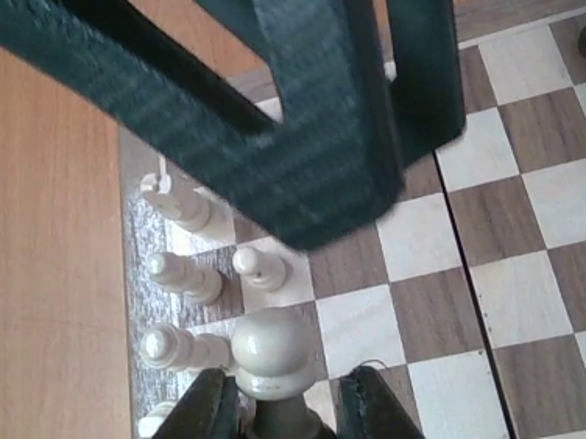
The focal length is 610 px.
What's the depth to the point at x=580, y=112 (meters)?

Around 0.236 m.

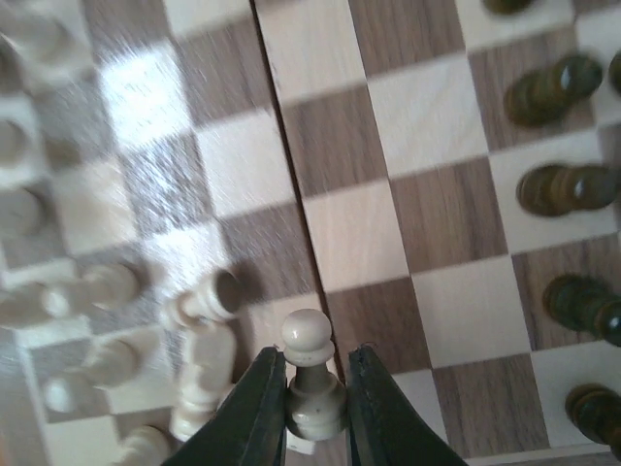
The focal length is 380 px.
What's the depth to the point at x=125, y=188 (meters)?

Around 0.133 m.

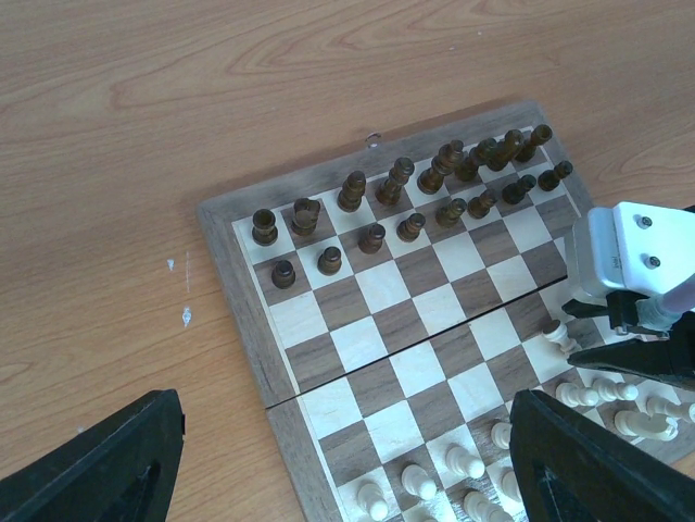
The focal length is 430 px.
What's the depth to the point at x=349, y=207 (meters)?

Around 0.295 m.

